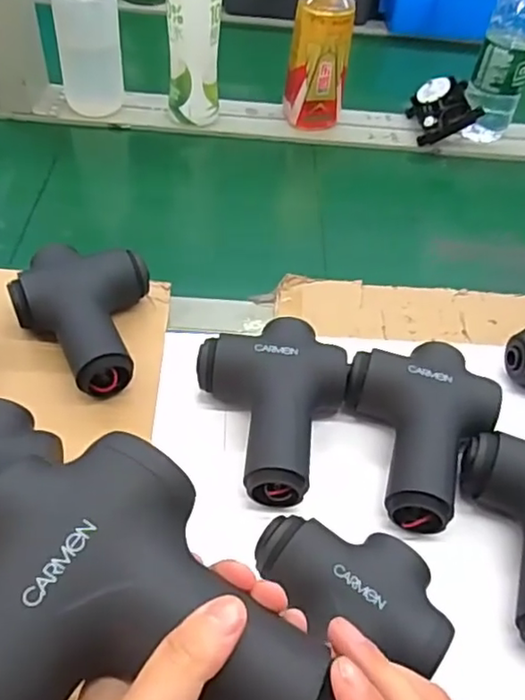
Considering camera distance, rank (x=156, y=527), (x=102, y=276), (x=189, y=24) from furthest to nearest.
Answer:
(x=189, y=24)
(x=102, y=276)
(x=156, y=527)

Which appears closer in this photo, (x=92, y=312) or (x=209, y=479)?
(x=209, y=479)

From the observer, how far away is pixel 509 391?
50.3cm

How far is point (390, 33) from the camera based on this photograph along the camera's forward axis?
1027mm

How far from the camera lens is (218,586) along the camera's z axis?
0.221 m

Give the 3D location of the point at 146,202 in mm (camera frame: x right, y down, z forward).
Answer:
(-161, -205, 834)

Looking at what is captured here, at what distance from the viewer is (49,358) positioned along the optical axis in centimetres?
48.5

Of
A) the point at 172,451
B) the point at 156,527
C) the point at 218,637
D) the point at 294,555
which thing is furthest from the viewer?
the point at 172,451

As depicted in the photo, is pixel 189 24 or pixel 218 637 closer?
pixel 218 637

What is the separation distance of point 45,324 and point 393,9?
855mm

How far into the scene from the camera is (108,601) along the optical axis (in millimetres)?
197

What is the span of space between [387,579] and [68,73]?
668mm

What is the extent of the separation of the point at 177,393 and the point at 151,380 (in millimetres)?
23

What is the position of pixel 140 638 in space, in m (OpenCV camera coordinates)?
(-0.039, 0.093, 0.193)

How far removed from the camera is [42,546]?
205 mm

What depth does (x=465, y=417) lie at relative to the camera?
42.2 centimetres

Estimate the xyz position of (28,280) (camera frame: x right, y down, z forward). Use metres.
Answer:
(-0.181, -0.053, 0.464)

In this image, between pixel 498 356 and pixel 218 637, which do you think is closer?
pixel 218 637

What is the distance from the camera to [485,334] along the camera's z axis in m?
0.536

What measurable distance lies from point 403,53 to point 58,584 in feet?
3.744

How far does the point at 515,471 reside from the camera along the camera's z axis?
0.395m

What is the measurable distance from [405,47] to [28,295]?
921 millimetres

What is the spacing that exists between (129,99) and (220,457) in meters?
0.525
